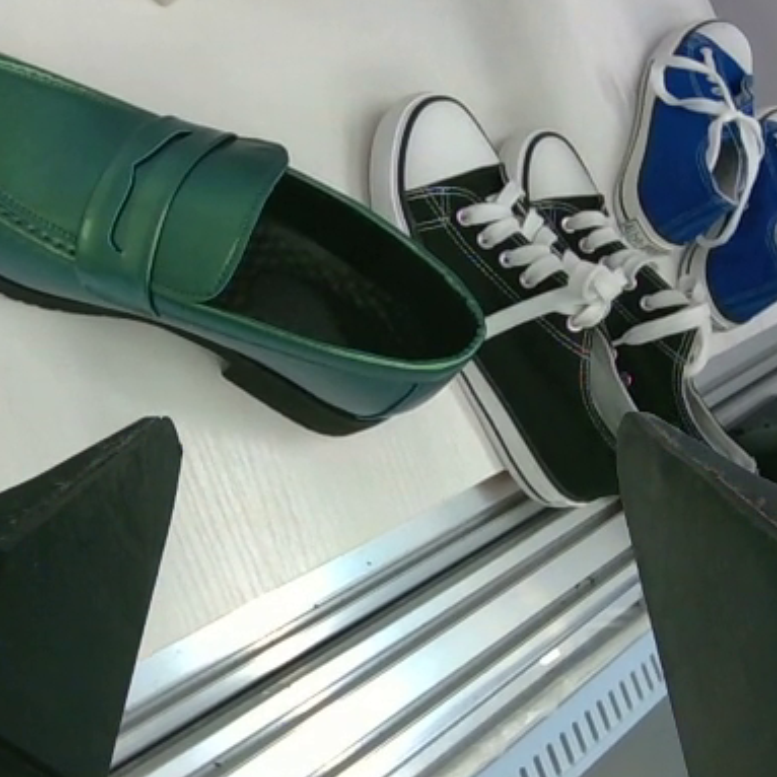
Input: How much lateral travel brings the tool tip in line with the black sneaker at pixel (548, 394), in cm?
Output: right: 8.3cm
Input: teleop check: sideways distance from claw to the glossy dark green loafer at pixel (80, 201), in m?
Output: left: 0.119m
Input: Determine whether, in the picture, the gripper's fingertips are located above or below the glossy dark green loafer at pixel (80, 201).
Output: below
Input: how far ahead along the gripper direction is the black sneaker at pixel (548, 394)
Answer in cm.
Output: 17.1cm
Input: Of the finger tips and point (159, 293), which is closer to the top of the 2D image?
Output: point (159, 293)
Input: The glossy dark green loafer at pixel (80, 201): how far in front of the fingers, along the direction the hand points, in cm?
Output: 14.8cm
